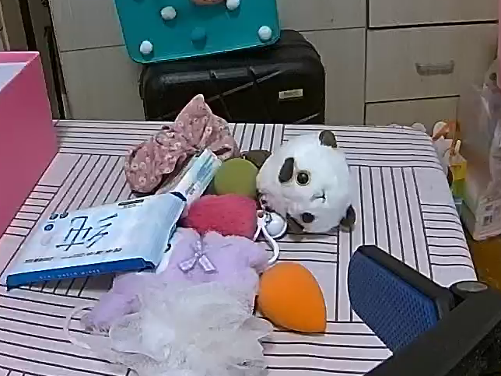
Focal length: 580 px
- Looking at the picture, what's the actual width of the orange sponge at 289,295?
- ~0.041 metres
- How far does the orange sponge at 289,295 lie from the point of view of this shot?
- ~0.341 metres
